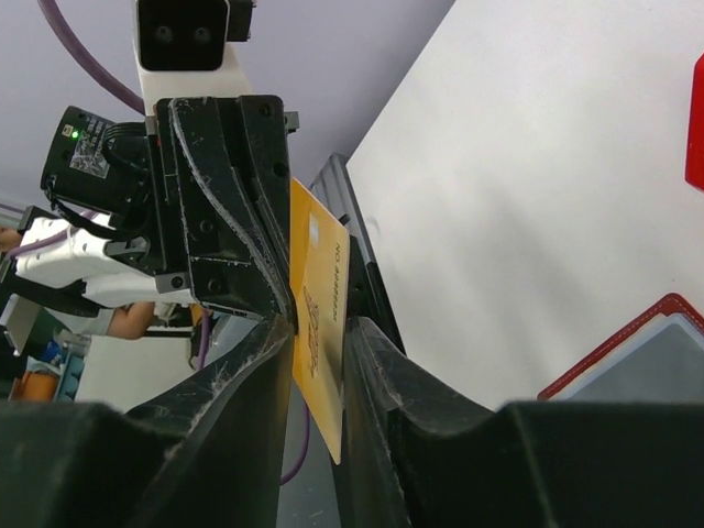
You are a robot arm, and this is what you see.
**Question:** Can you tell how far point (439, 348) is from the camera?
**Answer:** 409 mm

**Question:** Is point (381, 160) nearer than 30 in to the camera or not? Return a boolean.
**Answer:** true

